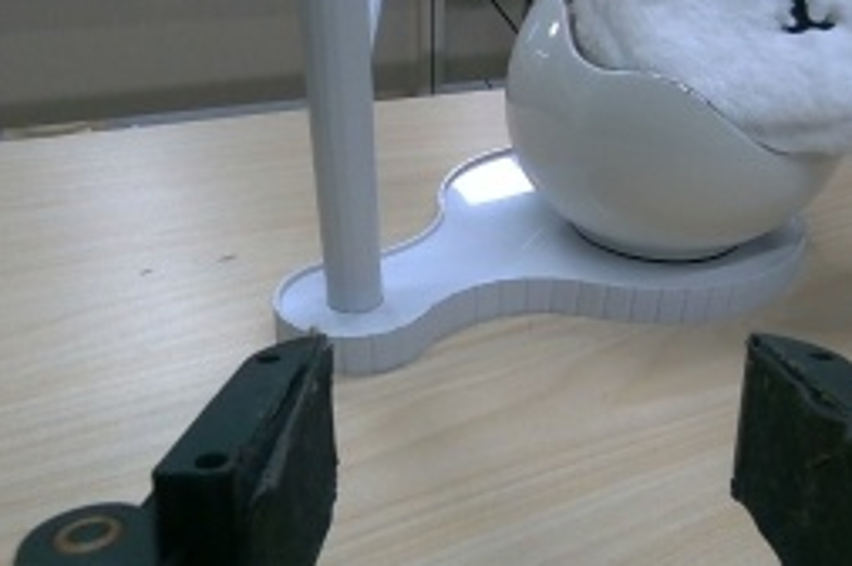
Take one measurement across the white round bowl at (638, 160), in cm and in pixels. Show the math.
True span ≈ 11.6 cm
Edge pixels: (513, 55), (762, 234)
Apparent span = √((762 - 513)² + (234 - 55)²) = 307 px
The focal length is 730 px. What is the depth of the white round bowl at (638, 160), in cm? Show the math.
Depth = focal length × true span / apparent span = 730 × 11.6 / 307 = 27.6 cm
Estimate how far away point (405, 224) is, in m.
0.349
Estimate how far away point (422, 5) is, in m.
1.637
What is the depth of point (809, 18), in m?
0.258
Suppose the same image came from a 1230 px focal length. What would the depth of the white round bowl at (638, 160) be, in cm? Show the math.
Depth = focal length × true span / apparent span = 1230 × 11.6 / 307 = 46.5 cm
